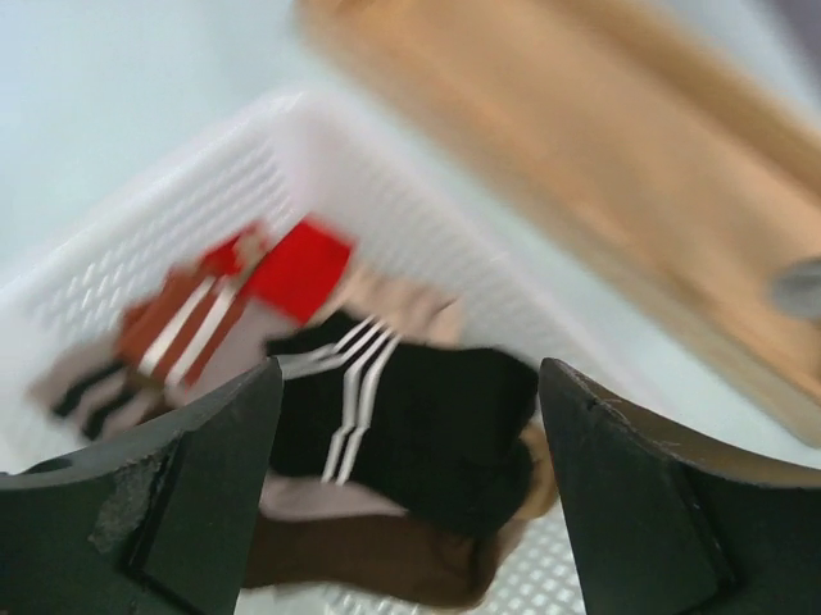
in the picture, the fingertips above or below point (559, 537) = Above
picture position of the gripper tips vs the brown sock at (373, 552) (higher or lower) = Higher
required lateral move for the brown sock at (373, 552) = Left
